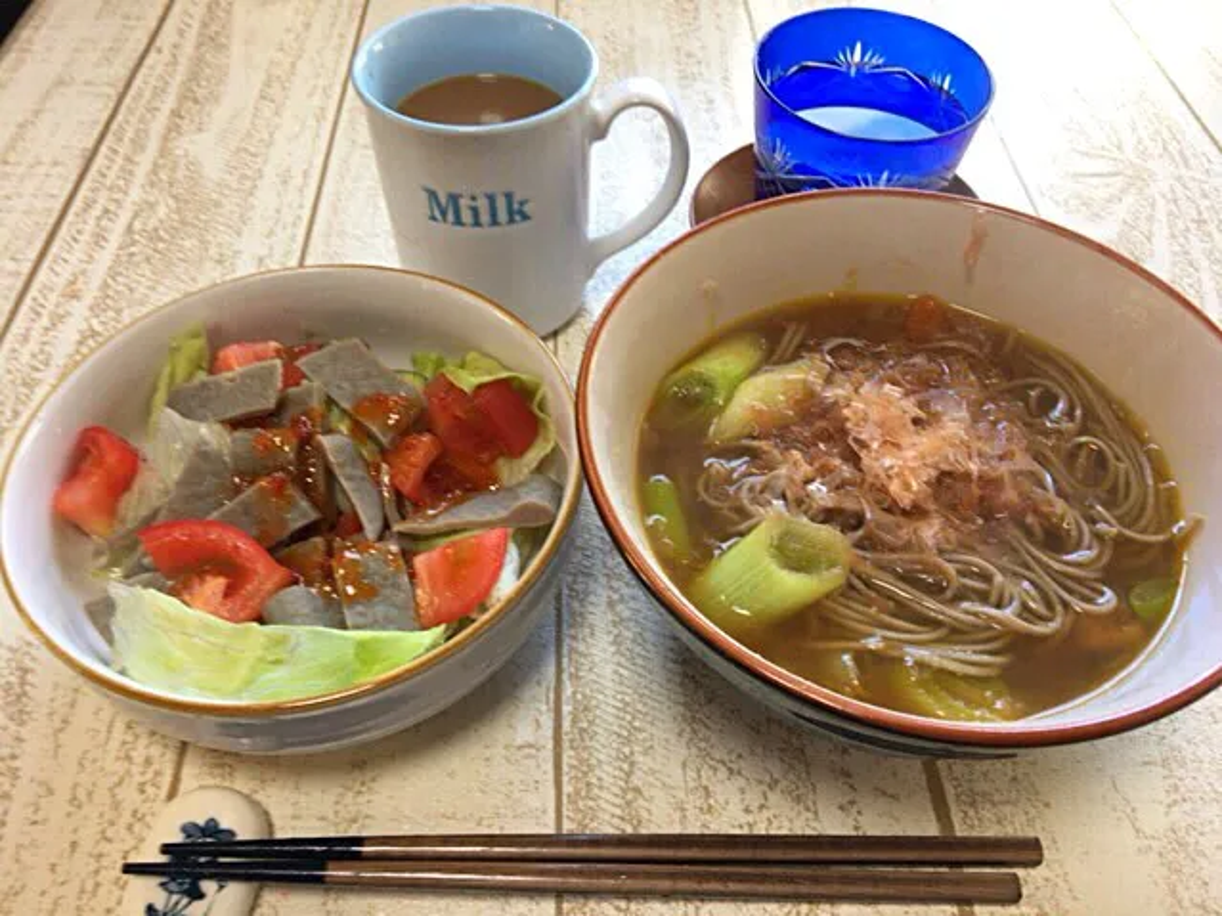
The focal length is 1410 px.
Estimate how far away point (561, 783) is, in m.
0.378
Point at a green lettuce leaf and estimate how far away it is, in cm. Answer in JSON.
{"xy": [247, 653], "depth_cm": 36.5}
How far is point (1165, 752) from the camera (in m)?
0.384
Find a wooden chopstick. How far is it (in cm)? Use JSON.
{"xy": [620, 882], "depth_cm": 35.4}
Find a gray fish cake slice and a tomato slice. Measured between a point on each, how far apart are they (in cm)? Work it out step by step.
Gray fish cake slice: at (494, 509), depth ≈ 40.3 cm
Tomato slice: at (215, 561), depth ≈ 39.0 cm
Offset across the image ≈ 7.7 cm
Depth offset = 40.3 - 39.0 = 1.3 cm
Straight-line distance = √(offset across the image² + depth offset²) = √(7.7² + 1.3²) = 7.8 cm
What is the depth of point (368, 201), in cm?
55.7
